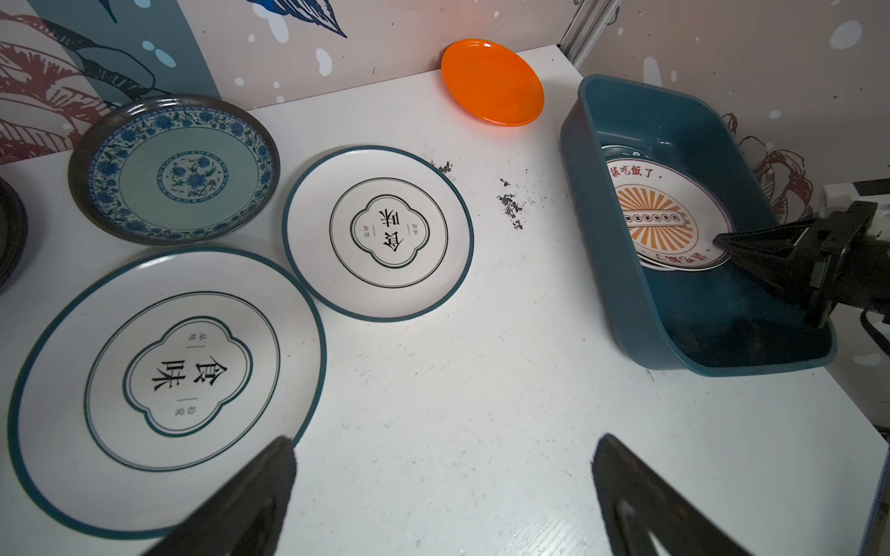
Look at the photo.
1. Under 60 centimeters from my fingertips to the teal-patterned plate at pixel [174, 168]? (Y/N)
Y
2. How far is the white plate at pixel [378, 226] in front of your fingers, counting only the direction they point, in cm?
24.6 centimeters
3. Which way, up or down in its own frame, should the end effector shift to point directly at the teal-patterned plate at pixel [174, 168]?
up
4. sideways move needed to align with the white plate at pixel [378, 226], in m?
left 0.063 meters
